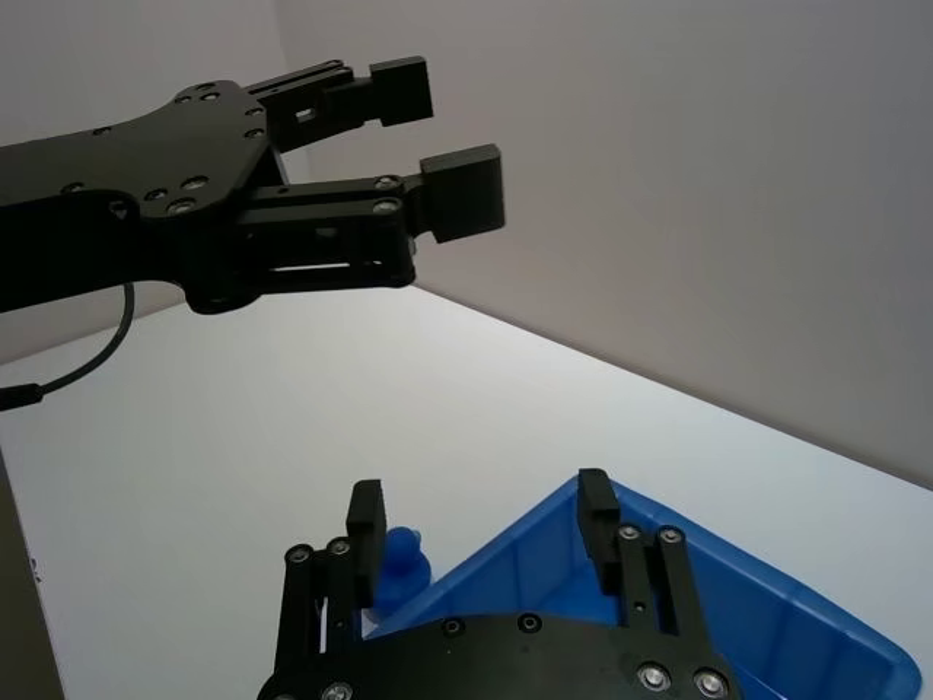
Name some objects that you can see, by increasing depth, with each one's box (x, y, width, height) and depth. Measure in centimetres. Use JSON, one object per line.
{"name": "blue plastic bin", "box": [373, 478, 548, 222], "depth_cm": 27.6}
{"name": "blue rubber duck", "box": [369, 526, 63, 97], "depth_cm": 35.7}

